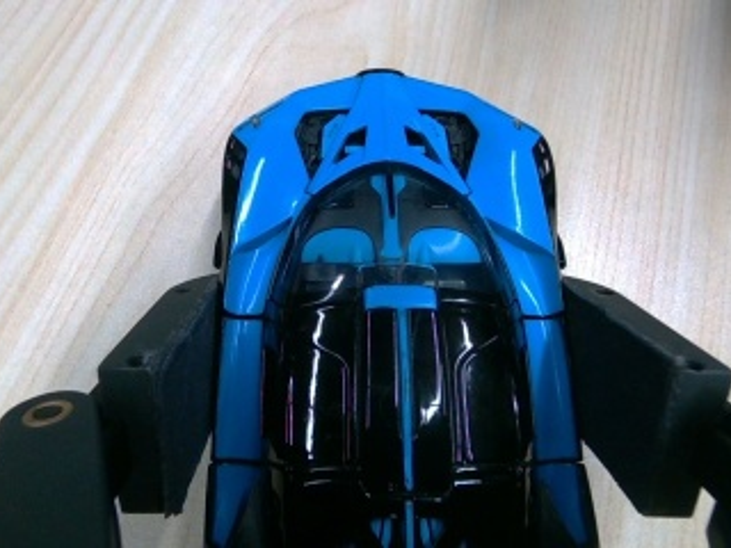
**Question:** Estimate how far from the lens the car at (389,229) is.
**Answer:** About 8.6 cm

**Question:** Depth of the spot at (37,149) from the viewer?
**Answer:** About 12.5 cm

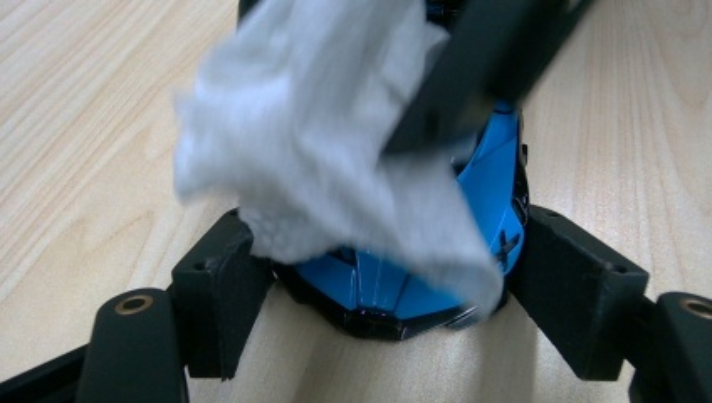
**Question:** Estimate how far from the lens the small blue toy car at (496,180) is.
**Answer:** About 8.2 cm

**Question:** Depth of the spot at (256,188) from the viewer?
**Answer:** About 6.6 cm

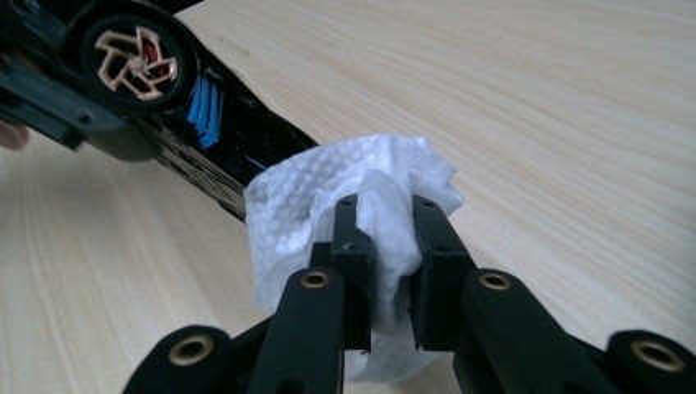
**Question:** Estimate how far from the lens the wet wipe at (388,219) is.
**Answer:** About 8.3 cm

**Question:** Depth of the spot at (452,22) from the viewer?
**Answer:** About 31.1 cm

